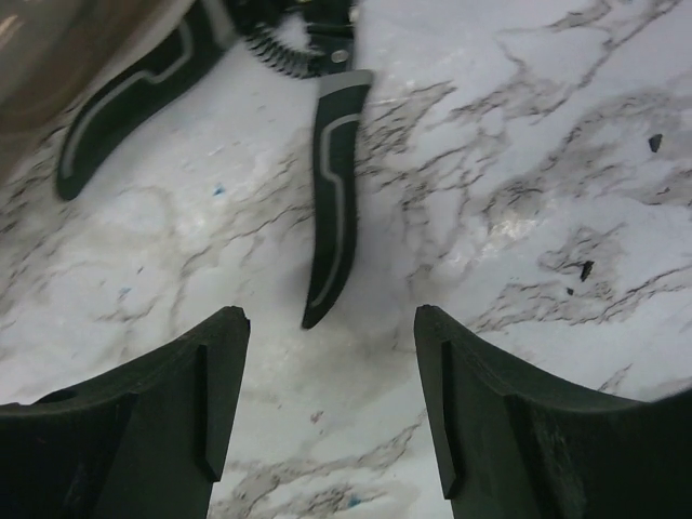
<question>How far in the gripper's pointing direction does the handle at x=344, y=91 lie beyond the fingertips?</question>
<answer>Roughly 2.7 in</answer>
